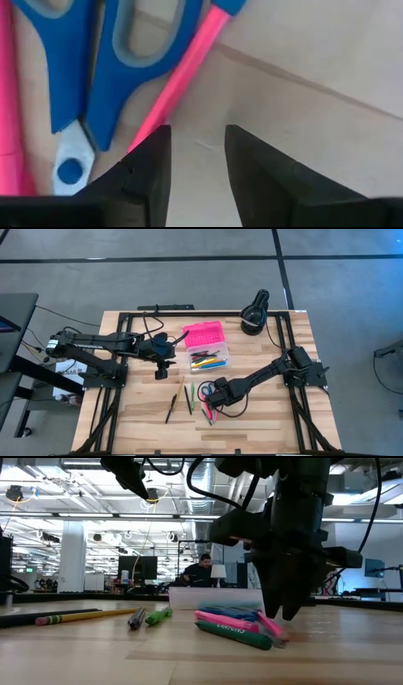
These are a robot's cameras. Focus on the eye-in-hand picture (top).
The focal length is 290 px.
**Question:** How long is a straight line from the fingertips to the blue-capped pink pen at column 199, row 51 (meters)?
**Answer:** Approximately 0.032 metres.

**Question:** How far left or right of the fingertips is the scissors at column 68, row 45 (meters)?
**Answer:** It comes to 0.048 metres left.

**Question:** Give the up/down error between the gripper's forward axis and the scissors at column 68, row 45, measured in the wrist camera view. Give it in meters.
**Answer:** Go 0.033 metres up.

